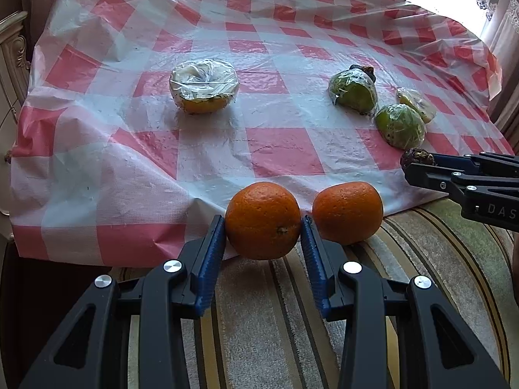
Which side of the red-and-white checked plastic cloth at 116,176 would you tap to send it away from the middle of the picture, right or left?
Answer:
right
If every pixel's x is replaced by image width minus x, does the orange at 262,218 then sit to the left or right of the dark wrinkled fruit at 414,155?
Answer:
right
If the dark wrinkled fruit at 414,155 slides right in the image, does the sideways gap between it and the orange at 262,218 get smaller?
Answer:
no
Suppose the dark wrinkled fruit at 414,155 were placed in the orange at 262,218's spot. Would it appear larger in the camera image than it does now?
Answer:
yes
